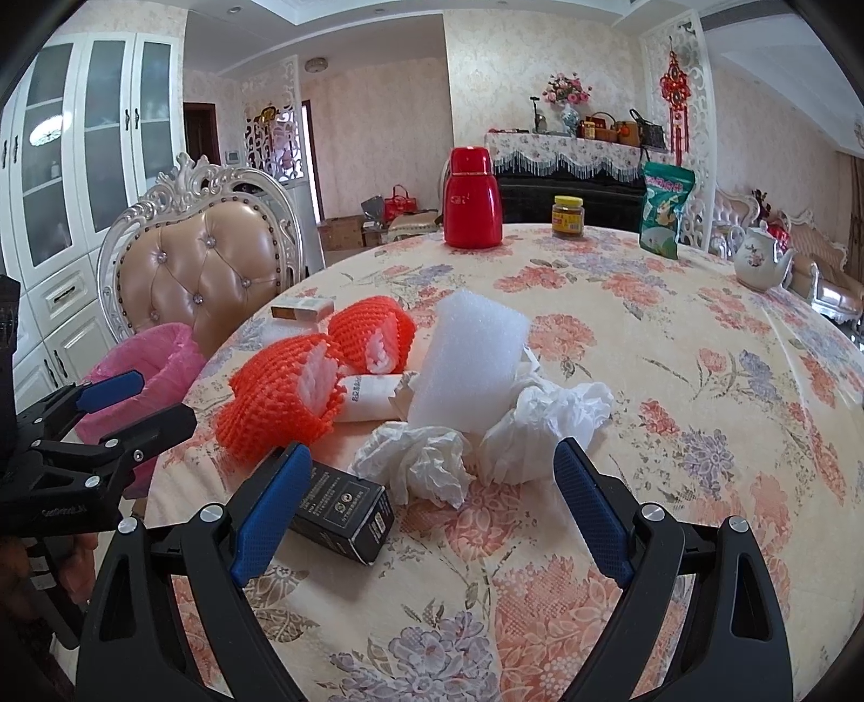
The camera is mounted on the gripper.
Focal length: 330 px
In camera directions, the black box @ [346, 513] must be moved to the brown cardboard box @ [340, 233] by 45 inches to the left, 65 inches up and 147 inches forward.
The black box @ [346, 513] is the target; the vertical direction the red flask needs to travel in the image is down.
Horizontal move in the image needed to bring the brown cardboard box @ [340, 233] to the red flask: right.
